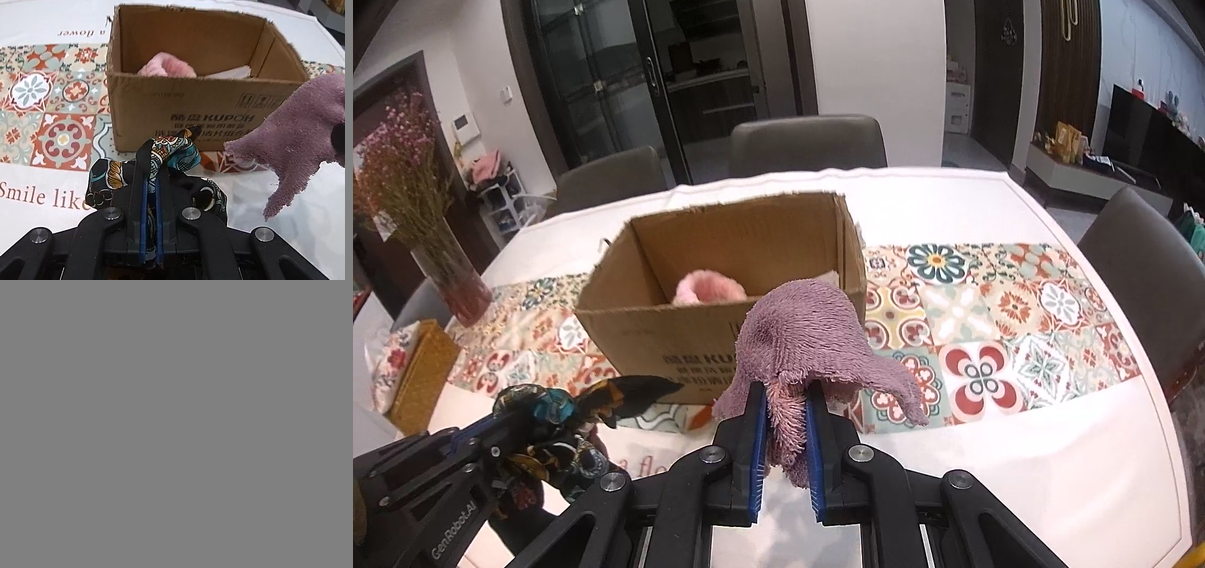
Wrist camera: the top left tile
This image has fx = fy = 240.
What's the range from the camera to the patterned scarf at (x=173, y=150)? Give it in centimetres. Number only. 11.9
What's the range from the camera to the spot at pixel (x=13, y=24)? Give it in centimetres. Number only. 48.0
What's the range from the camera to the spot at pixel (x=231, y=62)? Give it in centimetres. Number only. 38.6
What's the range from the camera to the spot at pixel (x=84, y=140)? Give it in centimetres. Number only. 34.0
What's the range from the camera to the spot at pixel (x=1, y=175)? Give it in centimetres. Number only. 28.6
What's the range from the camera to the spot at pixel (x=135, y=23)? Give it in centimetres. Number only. 30.3
